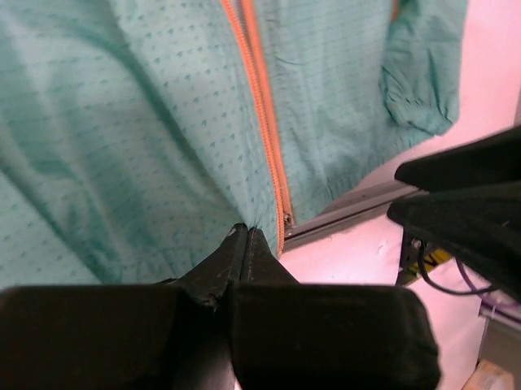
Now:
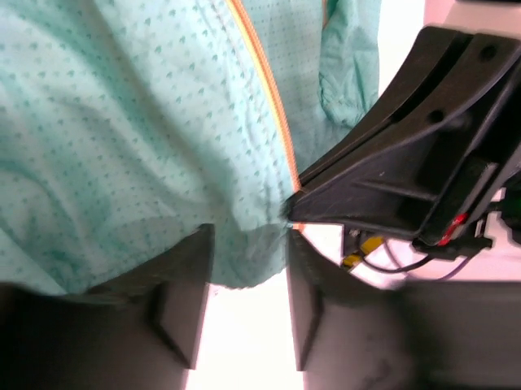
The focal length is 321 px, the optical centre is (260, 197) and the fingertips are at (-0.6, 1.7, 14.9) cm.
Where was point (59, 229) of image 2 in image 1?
[94, 223]
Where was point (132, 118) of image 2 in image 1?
[157, 119]
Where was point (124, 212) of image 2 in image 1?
[154, 210]
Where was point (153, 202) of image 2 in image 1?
[180, 202]
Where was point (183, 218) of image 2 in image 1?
[206, 219]
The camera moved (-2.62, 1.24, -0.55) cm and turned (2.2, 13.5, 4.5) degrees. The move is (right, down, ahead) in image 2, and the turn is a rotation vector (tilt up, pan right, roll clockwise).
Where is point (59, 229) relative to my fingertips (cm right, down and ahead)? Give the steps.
Same point in image 1: (94, 223)
Lens distortion: small
With the camera's turn undone = (94, 223) rotated by (-2.2, -13.5, -4.5) degrees = (-15, 260)
Disparity in x = -15 - 59 = -74 px
Pixels from centre = -15 - 260 = -275 px
Depth = (focal length · move right - pixels from centre · move ahead) / disparity = (321 · (-2.62) - (-275) · (-0.55)) / (-74) = (-841.02 - 151.25) / (-74) = -992.27 / (-74) = 13.4 cm
Right of the camera = (x - centre x) · depth / focal length = (59 - 260) · 13.4 / 321 = -8.4 cm
Down from the camera = (y - centre y) · depth / focal length = (229 - 197) · 13.4 / 321 = 1.3 cm
From the fingertips = (right, down, depth) - fingertips = (-8.4, 1.3, 13.4) - (-0.6, 1.7, 14.9) = (-7.8, -0.4, -1.5) cm
Between the fingers? no
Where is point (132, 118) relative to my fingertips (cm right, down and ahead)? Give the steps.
Same point in image 1: (157, 119)
Lens distortion: small
With the camera's turn undone = (157, 119) rotated by (-2.2, -13.5, -4.5) degrees = (60, 136)
Disparity in x = 60 - 132 = -72 px
Pixels from centre = 60 - 260 = -200 px
Depth = (focal length · move right - pixels from centre · move ahead) / disparity = (321 · (-2.62) - (-200) · (-0.55)) / (-72) = (-841.02 - 110) / (-72) = -951.02 / (-72) = 13.2 cm
Right of the camera = (x - centre x) · depth / focal length = (132 - 260) · 13.2 / 321 = -5.3 cm
Down from the camera = (y - centre y) · depth / focal length = (118 - 197) · 13.2 / 321 = -3.2 cm
From the fingertips = (right, down, depth) - fingertips = (-5.3, -3.2, 13.2) - (-0.6, 1.7, 14.9) = (-4.7, -4.9, -1.7) cm
Between the fingers? no
